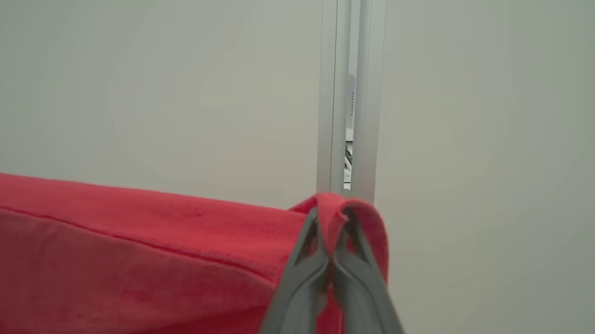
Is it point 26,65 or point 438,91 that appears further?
point 26,65

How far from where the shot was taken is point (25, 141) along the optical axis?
0.53 metres

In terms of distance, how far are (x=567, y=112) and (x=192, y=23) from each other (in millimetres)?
490

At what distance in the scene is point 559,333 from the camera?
36.4cm

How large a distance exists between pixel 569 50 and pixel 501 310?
32.2 centimetres

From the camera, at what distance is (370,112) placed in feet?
1.35

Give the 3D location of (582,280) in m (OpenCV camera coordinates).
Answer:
(0.338, 0.137, 0.351)

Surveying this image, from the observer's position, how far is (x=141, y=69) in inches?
18.84

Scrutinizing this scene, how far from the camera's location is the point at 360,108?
41.5 centimetres

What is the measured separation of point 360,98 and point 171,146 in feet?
0.91

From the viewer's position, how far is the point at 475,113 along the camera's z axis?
373mm

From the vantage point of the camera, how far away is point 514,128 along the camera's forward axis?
14.22 inches

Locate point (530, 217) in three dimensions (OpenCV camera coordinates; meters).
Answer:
(0.280, 0.061, 0.364)

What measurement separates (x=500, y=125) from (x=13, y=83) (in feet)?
2.32

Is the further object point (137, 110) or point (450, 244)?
point (137, 110)

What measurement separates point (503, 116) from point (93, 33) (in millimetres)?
572

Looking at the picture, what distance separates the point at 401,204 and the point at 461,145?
0.10m

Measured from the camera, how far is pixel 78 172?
0.52 m

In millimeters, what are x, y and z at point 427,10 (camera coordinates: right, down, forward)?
(158, -191, 377)

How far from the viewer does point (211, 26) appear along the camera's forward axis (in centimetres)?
45.0

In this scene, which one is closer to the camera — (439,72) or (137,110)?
(439,72)
